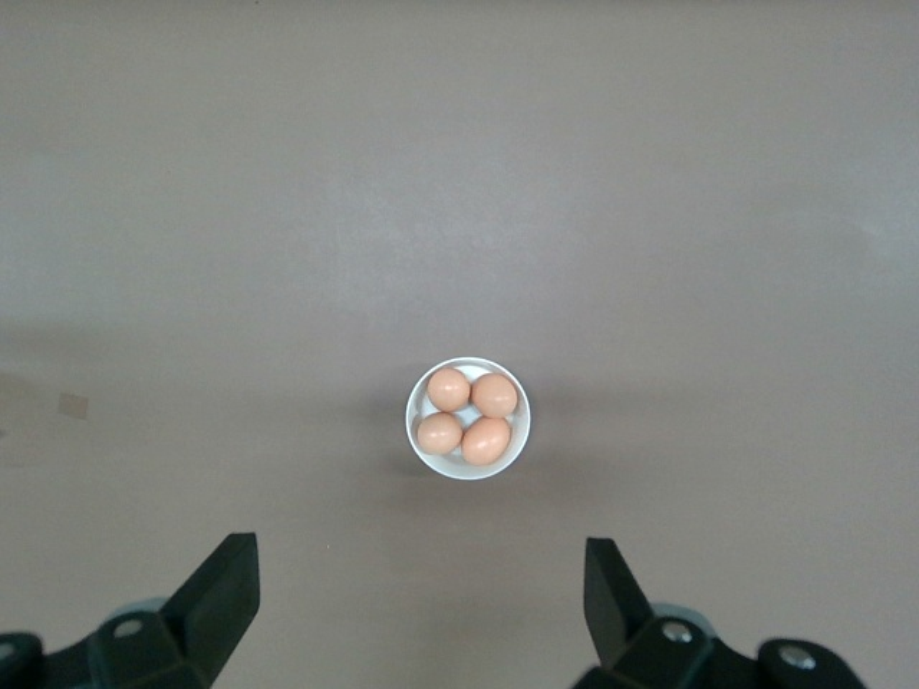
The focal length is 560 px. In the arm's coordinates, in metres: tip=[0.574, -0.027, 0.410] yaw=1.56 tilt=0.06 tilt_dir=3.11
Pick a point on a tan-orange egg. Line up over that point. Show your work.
Tan-orange egg: at (448, 386)
Going straight down, the gripper lands at: (447, 390)
Offset right in the image ≈ 0.001 m
Offset up in the image ≈ 0.002 m
Image right, in the arm's axes = (cos(yaw), sin(yaw)) = (cos(1.56), sin(1.56)) = (0.011, 1.000)
Image up, in the arm's axes = (-sin(yaw), cos(yaw)) = (-1.000, 0.011)
Move = offset right * image right + offset up * image up = 0.001 * (0.011, 1.000) + 0.002 * (-1.000, 0.011) = (-0.002, 0.001) m
New position = tip + move = (0.574, -0.027) + (-0.002, 0.001) = (0.572, -0.026) m
Distance to move = sqrt((-0.002)^2 + 0.001^2) = 0.002 m
Lined up to begin with (within 0.02 m)? 0.002 < 0.02, so yes
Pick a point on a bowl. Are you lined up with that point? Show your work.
Bowl: at (451, 465)
Going straight down, the gripper lands at: (447, 390)
Offset right in the image ≈ 0.003 m
Offset up in the image ≈ -0.077 m
Image right, in the arm's axes = (cos(yaw), sin(yaw)) = (cos(1.56), sin(1.56)) = (0.011, 1.000)
Image up, in the arm's axes = (-sin(yaw), cos(yaw)) = (-1.000, 0.011)
Move = offset right * image right + offset up * image up = 0.003 * (0.011, 1.000) + (-0.077) * (-1.000, 0.011) = (0.077, 0.002) m
New position = tip + move = (0.574, -0.027) + (0.077, 0.002) = (0.651, -0.025) m
Distance to move = sqrt(0.077^2 + 0.002^2) = 0.077 m
Lined up (within 0.02 m)? 0.077 >= 0.02, so no
